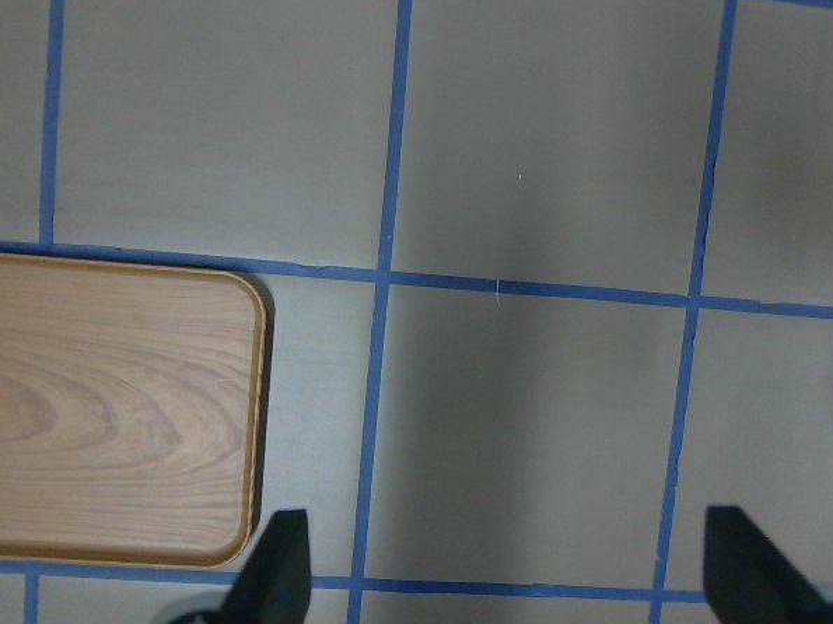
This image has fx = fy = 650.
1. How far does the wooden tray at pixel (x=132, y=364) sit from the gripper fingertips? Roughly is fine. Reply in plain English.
40 centimeters away.
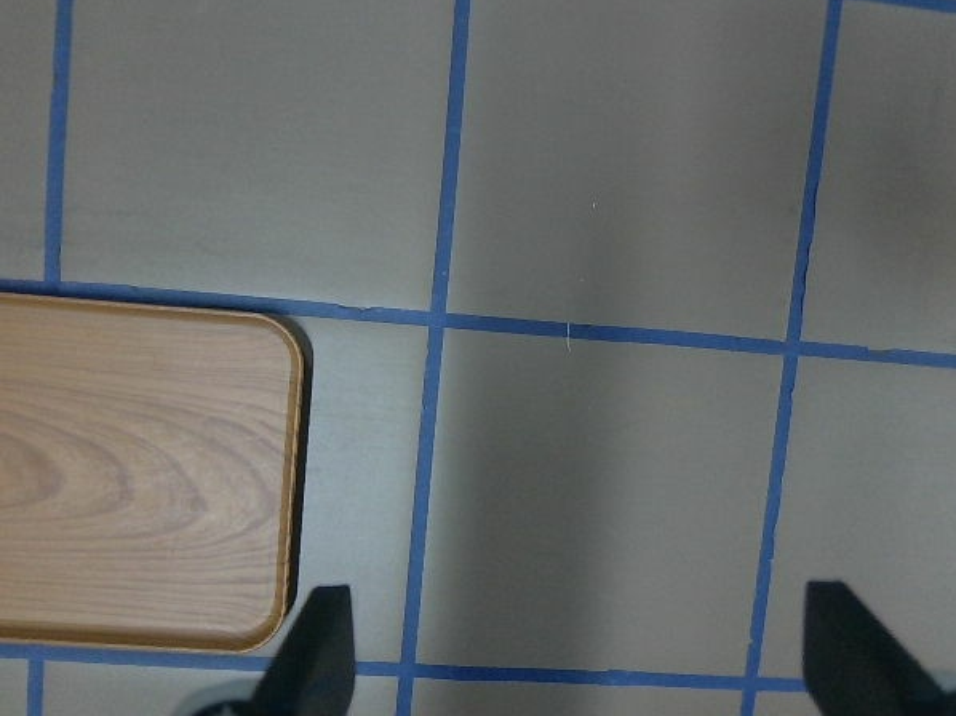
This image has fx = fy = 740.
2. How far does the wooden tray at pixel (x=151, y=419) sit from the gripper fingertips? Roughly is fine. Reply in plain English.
40 centimeters away.
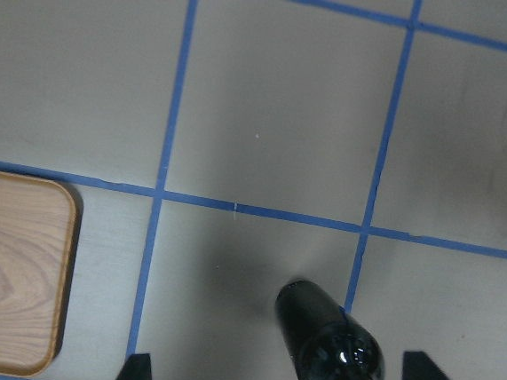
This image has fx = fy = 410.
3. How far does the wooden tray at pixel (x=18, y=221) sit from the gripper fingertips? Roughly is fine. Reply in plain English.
39 centimeters away.
